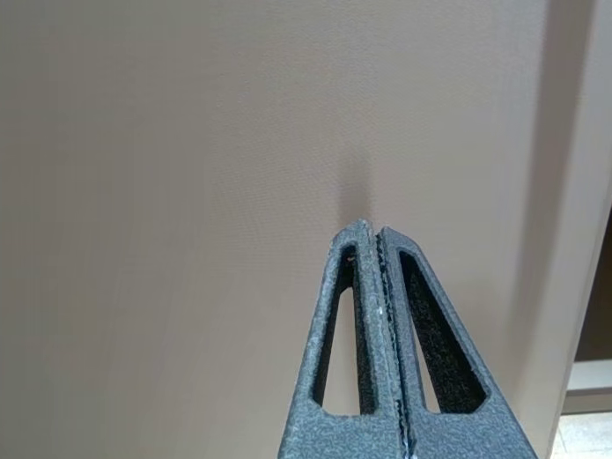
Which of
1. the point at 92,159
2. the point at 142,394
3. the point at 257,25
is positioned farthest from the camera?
the point at 142,394

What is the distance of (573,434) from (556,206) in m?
0.507

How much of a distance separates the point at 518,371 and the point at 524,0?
1.334 feet

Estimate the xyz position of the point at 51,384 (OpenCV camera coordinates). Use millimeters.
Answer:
(-294, 180, 655)

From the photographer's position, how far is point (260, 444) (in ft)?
2.372

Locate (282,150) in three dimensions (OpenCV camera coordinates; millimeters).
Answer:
(-20, -63, 476)

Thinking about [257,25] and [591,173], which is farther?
[591,173]

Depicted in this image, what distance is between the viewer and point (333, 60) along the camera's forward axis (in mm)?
433

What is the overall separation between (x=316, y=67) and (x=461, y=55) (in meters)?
0.108

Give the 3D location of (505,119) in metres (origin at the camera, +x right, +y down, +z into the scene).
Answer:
(0.159, -0.087, 0.459)

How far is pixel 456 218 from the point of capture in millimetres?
515

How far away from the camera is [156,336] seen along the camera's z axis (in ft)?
1.988

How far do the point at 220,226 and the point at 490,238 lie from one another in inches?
9.80

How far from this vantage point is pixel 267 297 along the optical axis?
57.3 cm

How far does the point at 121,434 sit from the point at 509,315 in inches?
19.43

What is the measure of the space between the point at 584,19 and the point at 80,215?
0.436 m

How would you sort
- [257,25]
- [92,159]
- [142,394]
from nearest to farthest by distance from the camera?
1. [257,25]
2. [92,159]
3. [142,394]

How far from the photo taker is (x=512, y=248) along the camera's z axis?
1.755 feet

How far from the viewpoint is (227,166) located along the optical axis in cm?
48.5

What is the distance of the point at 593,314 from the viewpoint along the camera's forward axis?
93.3 cm

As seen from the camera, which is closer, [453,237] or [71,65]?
[71,65]

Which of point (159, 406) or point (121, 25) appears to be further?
point (159, 406)

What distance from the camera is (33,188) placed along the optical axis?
1.638 ft
